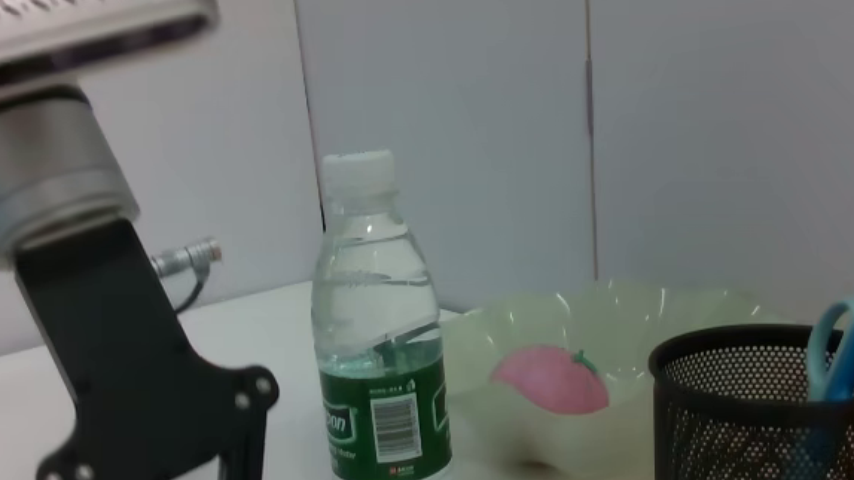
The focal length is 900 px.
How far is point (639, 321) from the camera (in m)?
0.58
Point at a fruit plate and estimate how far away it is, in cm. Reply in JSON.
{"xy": [618, 320], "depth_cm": 58.5}
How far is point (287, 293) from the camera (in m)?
0.93
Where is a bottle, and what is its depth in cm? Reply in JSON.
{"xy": [377, 312], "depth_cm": 39.6}
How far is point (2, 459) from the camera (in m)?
0.57
